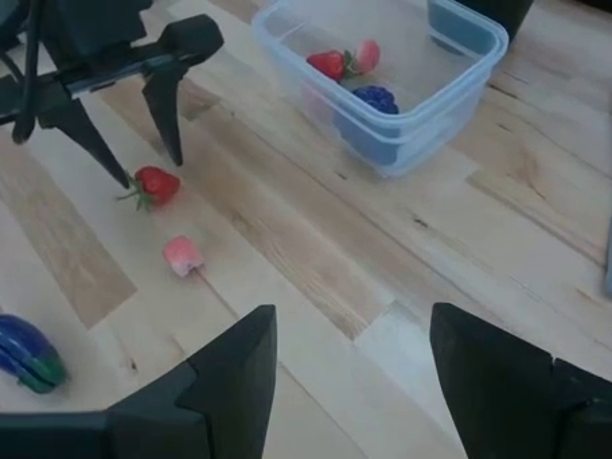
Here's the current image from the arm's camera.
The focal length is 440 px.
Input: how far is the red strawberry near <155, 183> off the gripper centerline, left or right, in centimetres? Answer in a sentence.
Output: Taken left-right from the claw, the red strawberry near <155, 183> is located 14.0 cm to the left.
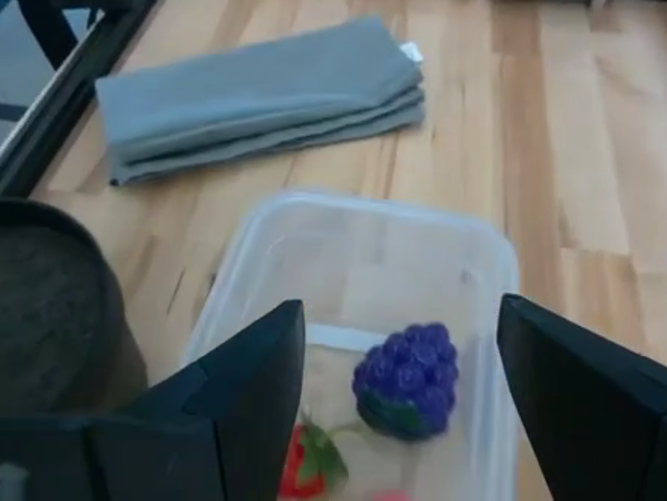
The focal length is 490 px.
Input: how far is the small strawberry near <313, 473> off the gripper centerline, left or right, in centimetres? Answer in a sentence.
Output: Taken left-right from the claw, the small strawberry near <313, 473> is located 2.8 cm to the left.
